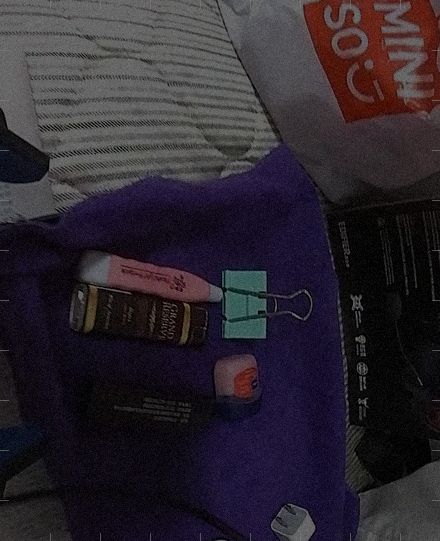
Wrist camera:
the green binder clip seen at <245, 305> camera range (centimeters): 24
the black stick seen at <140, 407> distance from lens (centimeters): 18
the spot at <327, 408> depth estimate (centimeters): 28
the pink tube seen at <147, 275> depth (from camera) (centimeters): 19
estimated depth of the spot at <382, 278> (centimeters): 31
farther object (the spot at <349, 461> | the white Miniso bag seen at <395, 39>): spot at <349, 461>
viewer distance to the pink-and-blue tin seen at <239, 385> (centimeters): 22
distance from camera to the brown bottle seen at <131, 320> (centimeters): 18
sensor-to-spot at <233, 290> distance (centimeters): 24
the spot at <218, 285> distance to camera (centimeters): 24
